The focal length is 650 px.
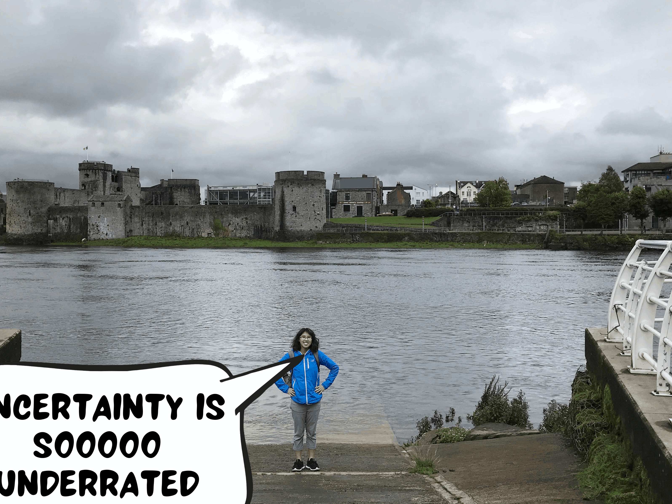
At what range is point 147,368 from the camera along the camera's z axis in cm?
261

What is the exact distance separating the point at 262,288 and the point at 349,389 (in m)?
16.0

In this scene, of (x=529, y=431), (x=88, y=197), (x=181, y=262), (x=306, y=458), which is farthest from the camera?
(x=88, y=197)

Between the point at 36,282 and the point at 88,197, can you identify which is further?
the point at 88,197

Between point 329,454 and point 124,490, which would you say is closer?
point 124,490

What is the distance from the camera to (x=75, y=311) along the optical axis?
62.5ft

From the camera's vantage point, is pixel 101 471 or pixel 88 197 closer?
pixel 101 471

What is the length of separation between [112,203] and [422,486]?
224ft

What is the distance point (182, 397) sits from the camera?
8.70 ft

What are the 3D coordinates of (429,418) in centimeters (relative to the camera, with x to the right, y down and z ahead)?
(120, 215, 851)

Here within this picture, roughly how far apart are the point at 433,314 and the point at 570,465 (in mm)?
13808

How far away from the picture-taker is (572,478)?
15.9 ft

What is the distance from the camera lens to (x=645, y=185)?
7485 cm

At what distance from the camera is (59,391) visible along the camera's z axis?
262 centimetres

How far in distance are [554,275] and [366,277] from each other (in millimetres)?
9385

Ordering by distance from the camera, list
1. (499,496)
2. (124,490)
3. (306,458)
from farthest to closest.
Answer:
(306,458) → (499,496) → (124,490)

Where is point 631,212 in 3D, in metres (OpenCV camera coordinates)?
(28.01, -3.75, 62.78)

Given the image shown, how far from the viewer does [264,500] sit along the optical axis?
14.4 feet

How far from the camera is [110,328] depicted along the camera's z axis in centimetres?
1605

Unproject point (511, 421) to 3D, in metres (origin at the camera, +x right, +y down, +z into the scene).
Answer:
(2.12, 2.06, 8.04)

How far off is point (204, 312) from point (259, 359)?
22.5ft

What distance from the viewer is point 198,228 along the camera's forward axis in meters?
70.2

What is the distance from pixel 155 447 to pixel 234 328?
13550mm
